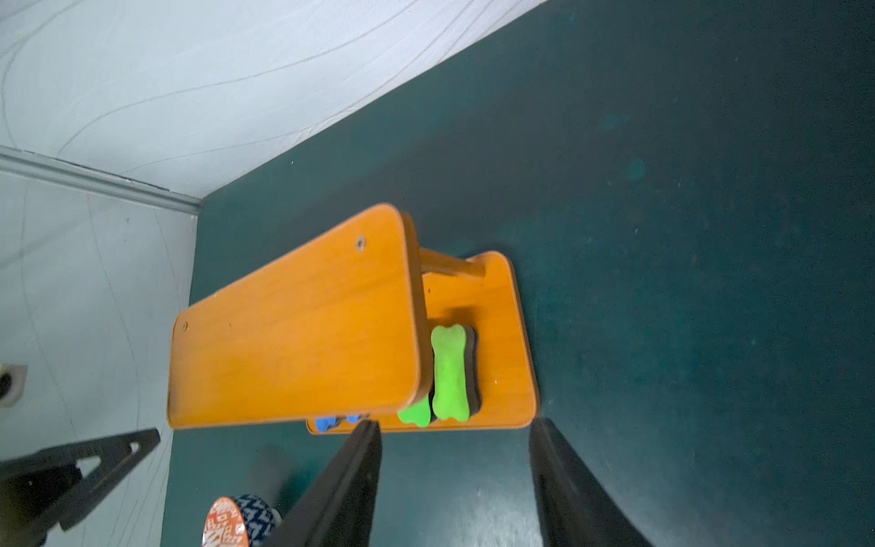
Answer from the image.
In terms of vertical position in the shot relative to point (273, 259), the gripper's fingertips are further down.
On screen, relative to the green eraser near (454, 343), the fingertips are lower.
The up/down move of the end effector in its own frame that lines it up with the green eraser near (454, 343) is 8 cm down.
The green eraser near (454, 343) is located 16 cm from the end effector's fingertips.
